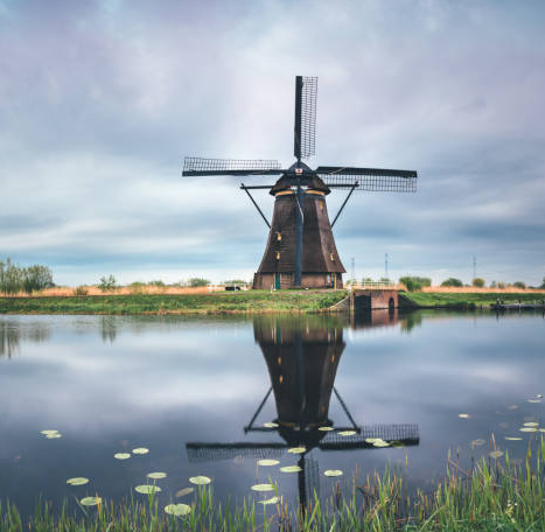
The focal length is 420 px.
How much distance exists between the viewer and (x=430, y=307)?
128ft

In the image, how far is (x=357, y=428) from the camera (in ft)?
19.2

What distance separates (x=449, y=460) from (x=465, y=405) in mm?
2951

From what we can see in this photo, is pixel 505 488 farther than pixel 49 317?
No

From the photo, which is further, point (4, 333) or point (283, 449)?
point (4, 333)

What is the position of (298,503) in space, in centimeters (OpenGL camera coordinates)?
(23, -214, -365)

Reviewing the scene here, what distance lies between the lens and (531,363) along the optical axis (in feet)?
37.7

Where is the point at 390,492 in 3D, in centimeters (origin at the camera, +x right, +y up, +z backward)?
(101, -196, -355)

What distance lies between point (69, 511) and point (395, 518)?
278cm

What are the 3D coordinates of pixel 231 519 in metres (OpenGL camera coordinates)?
(-0.31, -1.95, -3.09)

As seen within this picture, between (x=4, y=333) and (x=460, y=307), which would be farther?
(x=460, y=307)

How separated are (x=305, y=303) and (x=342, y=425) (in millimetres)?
19861

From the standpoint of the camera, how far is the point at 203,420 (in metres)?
6.26

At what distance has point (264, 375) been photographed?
9395mm

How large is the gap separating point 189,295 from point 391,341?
731 inches

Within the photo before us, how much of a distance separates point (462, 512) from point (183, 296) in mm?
28414

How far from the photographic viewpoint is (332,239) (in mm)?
30176

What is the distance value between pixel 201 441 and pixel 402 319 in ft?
76.9

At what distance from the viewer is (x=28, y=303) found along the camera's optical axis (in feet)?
102

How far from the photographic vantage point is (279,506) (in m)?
3.28

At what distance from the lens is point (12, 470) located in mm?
4386

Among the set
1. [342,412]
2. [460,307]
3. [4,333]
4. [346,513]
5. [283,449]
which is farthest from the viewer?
[460,307]

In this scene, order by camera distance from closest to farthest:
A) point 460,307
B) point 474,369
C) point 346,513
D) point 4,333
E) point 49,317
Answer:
point 346,513
point 474,369
point 4,333
point 49,317
point 460,307
